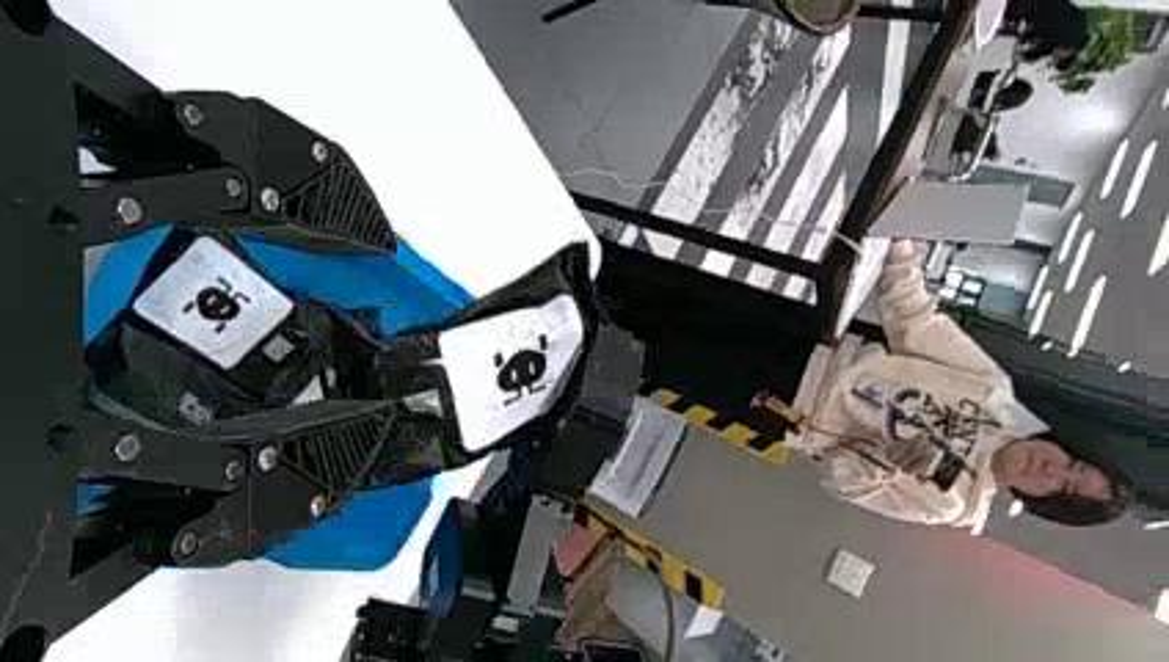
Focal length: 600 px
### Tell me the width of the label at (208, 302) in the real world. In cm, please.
6.5 cm

